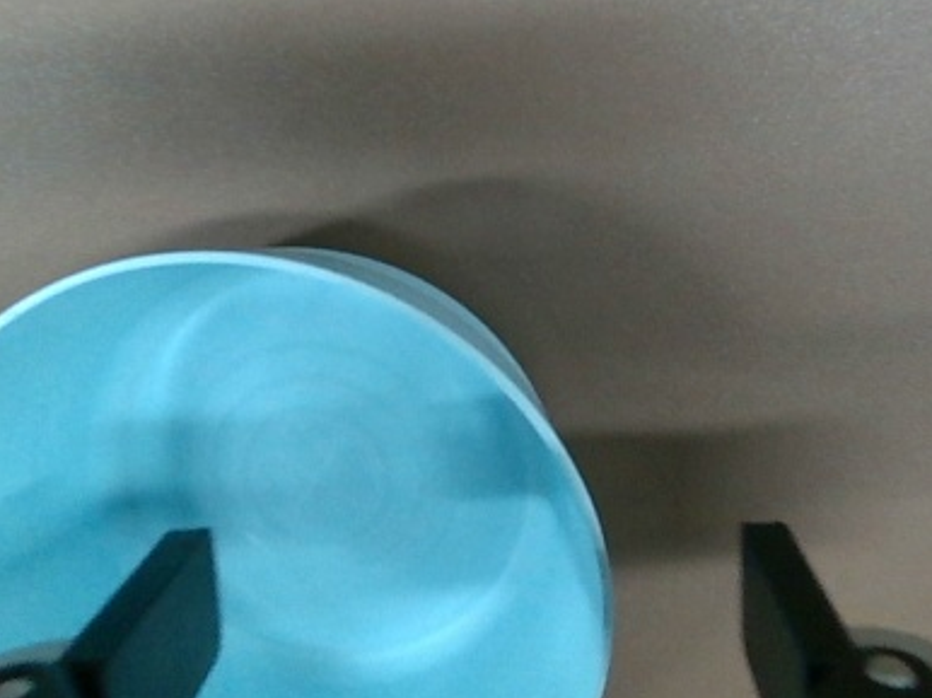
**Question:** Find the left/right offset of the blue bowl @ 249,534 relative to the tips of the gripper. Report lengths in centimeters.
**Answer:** 5.1 cm left

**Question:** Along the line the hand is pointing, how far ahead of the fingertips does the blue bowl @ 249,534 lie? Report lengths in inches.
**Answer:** 1.3 in

